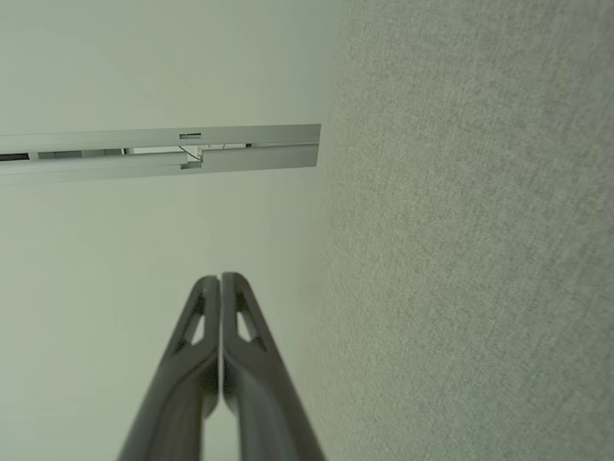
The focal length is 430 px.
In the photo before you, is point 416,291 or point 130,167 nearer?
point 416,291

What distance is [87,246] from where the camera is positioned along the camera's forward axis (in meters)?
0.741

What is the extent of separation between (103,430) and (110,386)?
170 millimetres

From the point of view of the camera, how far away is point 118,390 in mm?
936

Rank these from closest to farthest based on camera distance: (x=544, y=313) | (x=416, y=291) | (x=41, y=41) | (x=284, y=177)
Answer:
(x=544, y=313) → (x=416, y=291) → (x=41, y=41) → (x=284, y=177)

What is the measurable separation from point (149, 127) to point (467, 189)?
22.90 inches

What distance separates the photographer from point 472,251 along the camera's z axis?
8.34 inches

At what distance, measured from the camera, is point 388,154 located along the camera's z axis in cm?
28.1

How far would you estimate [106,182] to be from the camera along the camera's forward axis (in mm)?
687

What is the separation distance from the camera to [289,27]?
2.174 ft

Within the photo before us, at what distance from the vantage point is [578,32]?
16.1 centimetres

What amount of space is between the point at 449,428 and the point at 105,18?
640mm

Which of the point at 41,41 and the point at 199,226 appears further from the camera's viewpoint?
the point at 199,226

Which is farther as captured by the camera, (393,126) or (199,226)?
(199,226)

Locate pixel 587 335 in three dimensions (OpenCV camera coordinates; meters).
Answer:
(0.091, 0.035, 0.163)

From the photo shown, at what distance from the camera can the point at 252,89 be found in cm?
69.2

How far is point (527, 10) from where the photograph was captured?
179 millimetres

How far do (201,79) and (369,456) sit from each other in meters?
0.561

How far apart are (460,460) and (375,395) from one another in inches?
3.40

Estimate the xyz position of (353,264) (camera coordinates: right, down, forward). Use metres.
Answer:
(0.033, 0.026, 0.337)

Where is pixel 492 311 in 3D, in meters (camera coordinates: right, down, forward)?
(0.076, 0.034, 0.202)

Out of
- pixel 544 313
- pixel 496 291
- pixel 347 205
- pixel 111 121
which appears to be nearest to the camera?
pixel 544 313

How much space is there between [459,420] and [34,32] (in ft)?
2.240
